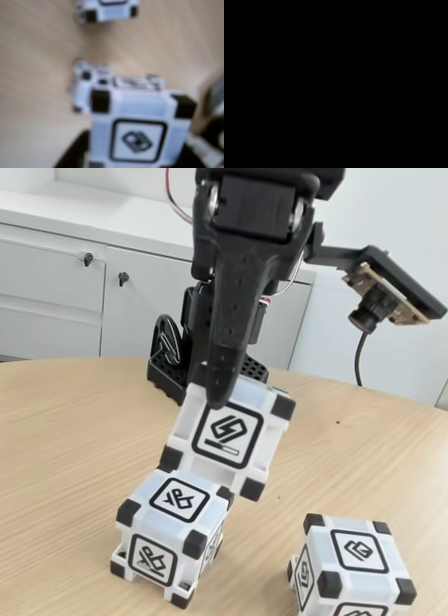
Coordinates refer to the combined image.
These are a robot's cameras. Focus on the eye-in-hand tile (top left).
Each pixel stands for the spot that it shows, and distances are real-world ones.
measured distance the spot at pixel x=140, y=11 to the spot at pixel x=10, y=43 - 6.5 inches.
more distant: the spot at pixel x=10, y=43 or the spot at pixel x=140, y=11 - The spot at pixel x=140, y=11.
